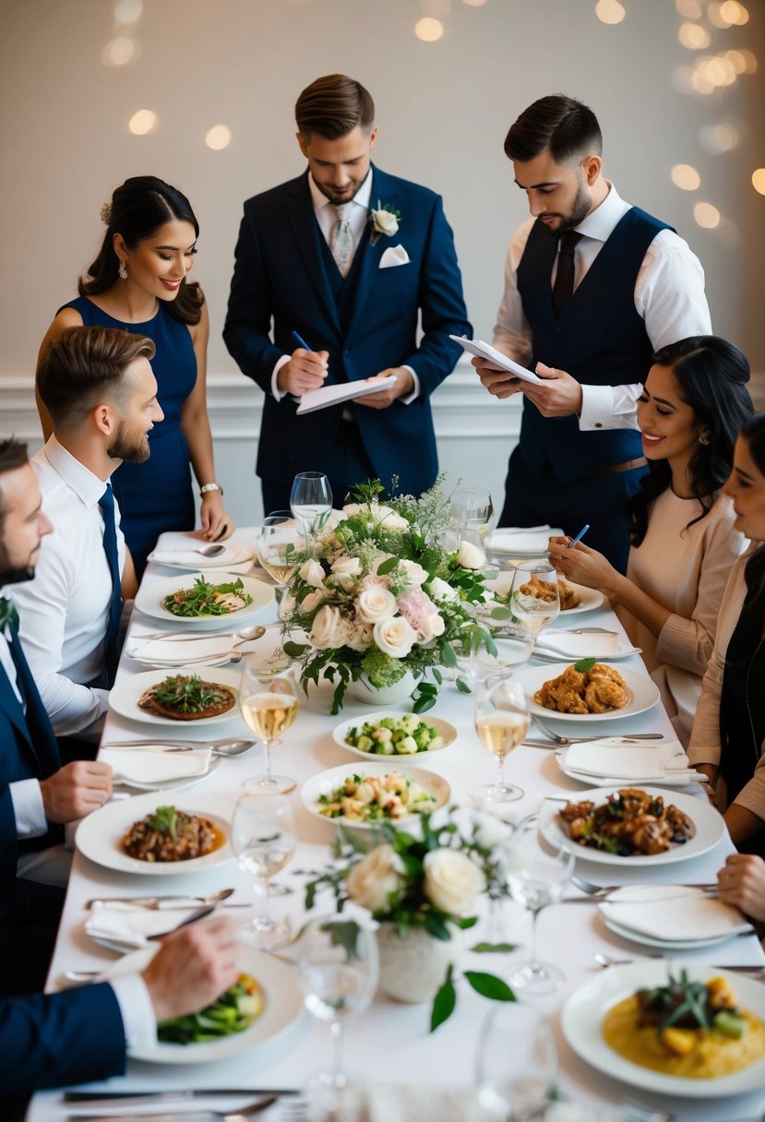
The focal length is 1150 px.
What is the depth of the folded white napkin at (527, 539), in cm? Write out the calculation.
Opposite edges: (486, 536), (559, 533)
Real size ≈ 18.9 cm
Size in pixels = √((559 - 486)² + (536 - 533)²) = 73 px
Depth = focal length · real size / size in pixels = 1150 · 18.9 / 73 = 297.7 cm
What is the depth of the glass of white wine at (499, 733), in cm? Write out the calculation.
Opposite edges: (503, 679), (502, 803)
Real size ≈ 17.1 cm
Size in pixels = √((503 - 502)² + (803 - 679)²) = 124 px
Depth = focal length · real size / size in pixels = 1150 · 17.1 / 124 = 158.6 cm
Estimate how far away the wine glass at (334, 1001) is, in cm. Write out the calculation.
Opposite edges: (317, 917), (334, 1109)
Real size ≈ 17.6 cm
Size in pixels = √((334 - 317)² + (1109 - 917)²) = 193 px
Depth = focal length · real size / size in pixels = 1150 · 17.6 / 193 = 104.9 cm
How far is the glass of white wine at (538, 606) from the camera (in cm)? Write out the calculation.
Opposite edges: (524, 563), (533, 643)
Real size ≈ 14.5 cm
Size in pixels = √((533 - 524)² + (643 - 563)²) = 81 px
Depth = focal length · real size / size in pixels = 1150 · 14.5 / 81 = 205.9 cm
